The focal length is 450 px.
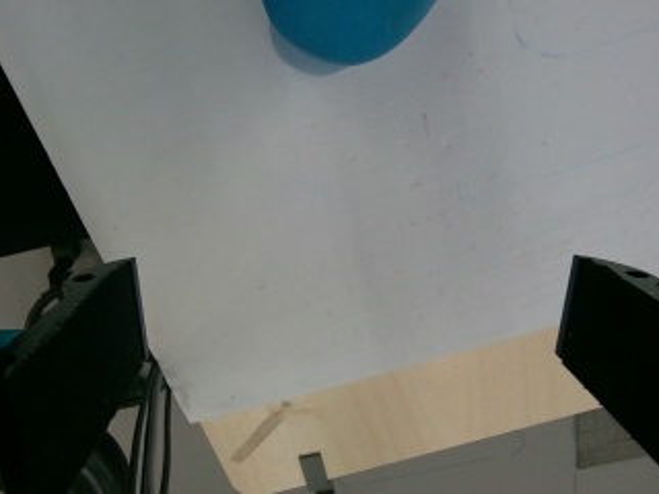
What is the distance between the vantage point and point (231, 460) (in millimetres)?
394

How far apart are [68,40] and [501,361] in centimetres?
38.7

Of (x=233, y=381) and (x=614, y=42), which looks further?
(x=233, y=381)

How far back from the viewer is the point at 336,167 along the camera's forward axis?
0.974 feet

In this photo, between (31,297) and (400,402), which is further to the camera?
(31,297)

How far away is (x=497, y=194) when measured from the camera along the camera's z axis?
1.027 feet

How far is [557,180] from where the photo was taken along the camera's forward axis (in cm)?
31.3

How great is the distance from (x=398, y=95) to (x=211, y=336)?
21.7 centimetres

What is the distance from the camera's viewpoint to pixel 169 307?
32.4 centimetres

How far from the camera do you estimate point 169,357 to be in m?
0.340

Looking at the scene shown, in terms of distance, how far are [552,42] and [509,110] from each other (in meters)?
0.045

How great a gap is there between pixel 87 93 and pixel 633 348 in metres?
0.297

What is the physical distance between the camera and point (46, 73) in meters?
0.260

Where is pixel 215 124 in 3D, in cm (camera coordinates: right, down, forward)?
(-7.3, -7.8, 28.0)

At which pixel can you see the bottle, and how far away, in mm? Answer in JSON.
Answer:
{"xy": [344, 23], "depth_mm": 120}

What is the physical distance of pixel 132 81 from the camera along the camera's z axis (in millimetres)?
266

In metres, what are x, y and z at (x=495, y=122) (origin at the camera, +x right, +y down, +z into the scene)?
(0.106, -0.080, 0.295)

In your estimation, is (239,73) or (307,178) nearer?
(239,73)
